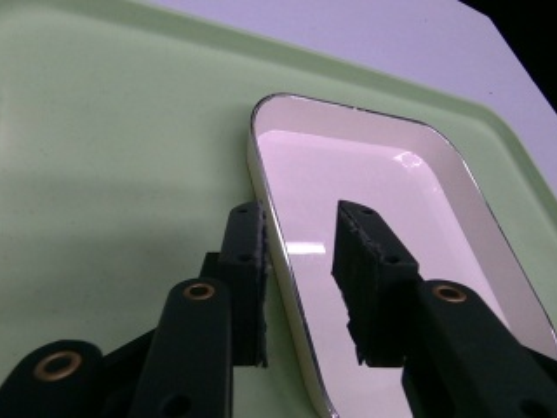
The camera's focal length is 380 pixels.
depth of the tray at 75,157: 13 cm
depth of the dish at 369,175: 21 cm
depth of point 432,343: 6 cm
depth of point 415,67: 33 cm
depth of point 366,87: 26 cm
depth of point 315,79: 23 cm
